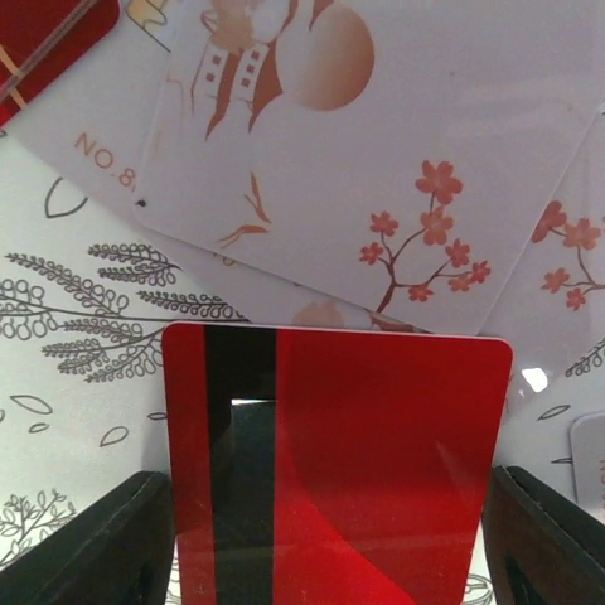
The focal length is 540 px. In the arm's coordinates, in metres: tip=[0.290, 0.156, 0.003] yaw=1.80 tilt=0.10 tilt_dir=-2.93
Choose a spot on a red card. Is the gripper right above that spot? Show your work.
Red card: at (334, 425)
Where the gripper would land: (334, 499)
Offset right in the picture ≈ 0.001 m
Offset up in the picture ≈ 0.016 m
Picture right, in the arm's axes = (cos(yaw), sin(yaw)) = (cos(1.80), sin(1.80)) = (-0.227, 0.974)
Picture up, in the arm's axes = (-sin(yaw), cos(yaw)) = (-0.974, -0.227)
Move = offset right * picture right + offset up * picture up = 0.001 * (-0.227, 0.974) + 0.016 * (-0.974, -0.227) = (-0.016, -0.003) m
Goal = tip + move = (0.290, 0.156) + (-0.016, -0.003) = (0.274, 0.153) m
Distance to move = sqrt((-0.016)^2 + (-0.003)^2) = 0.016 m
Lined up (within 0.02 m)? 0.016 < 0.02, so yes
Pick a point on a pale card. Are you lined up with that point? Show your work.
Pale card: at (371, 125)
Where the gripper would land: (334, 499)
Offset right in the picture ≈ 0.007 m
Offset up in the picture ≈ 0.063 m
Picture right, in the arm's axes = (cos(yaw), sin(yaw)) = (cos(1.80), sin(1.80)) = (-0.227, 0.974)
Picture up, in the arm's axes = (-sin(yaw), cos(yaw)) = (-0.974, -0.227)
Move = offset right * picture right + offset up * picture up = 0.007 * (-0.227, 0.974) + 0.063 * (-0.974, -0.227) = (-0.063, -0.007) m
Goal = tip + move = (0.290, 0.156) + (-0.063, -0.007) = (0.227, 0.149) m
Distance to move = sqrt((-0.063)^2 + (-0.007)^2) = 0.063 m
Lined up (within 0.02 m)? 0.063 >= 0.02, so no
